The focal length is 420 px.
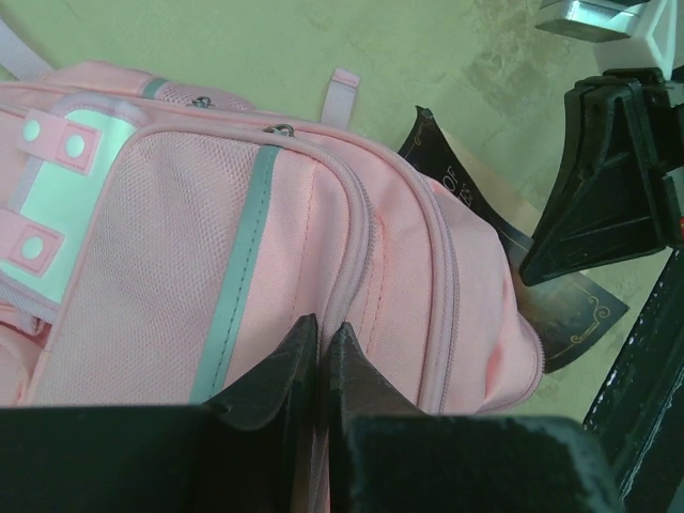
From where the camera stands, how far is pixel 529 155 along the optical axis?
42.8 centimetres

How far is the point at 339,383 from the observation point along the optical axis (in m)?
0.089

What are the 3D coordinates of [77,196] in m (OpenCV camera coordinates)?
(-0.125, -0.029, 0.190)

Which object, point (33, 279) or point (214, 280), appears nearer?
point (214, 280)

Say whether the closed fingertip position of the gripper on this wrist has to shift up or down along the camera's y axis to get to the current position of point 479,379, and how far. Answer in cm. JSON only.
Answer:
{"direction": "down", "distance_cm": 2.7}

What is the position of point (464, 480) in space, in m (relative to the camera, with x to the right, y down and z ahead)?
(0.008, 0.016, 0.030)

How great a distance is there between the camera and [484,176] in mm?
415

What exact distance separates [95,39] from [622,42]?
405 millimetres

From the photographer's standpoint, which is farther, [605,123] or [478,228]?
[605,123]

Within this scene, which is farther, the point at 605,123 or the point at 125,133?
the point at 605,123

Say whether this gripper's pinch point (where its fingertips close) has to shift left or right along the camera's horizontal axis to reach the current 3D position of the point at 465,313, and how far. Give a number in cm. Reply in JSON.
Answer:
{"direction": "right", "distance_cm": 5.7}

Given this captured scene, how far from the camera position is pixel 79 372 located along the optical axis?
0.165 meters

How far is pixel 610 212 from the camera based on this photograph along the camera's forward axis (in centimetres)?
24.2

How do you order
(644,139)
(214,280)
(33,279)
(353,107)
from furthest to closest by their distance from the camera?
(353,107), (644,139), (33,279), (214,280)

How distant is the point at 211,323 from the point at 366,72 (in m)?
0.333

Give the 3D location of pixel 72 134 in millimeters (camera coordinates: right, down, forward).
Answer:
(-129, -59, 192)

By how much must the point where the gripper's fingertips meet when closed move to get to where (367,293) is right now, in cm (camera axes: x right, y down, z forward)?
(1.5, -1.2, 0.9)

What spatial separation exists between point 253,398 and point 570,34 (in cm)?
26.0

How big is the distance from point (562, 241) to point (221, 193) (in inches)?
8.01

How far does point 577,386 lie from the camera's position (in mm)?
402

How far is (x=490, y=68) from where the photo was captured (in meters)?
0.433

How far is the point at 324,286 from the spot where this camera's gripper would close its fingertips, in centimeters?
1.5

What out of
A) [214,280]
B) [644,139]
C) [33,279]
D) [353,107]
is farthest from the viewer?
[353,107]

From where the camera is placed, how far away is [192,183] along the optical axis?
16.7 centimetres

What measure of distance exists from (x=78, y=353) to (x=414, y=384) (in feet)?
0.442

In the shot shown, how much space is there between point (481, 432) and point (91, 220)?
0.188 m

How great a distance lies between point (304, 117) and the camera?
0.390 meters
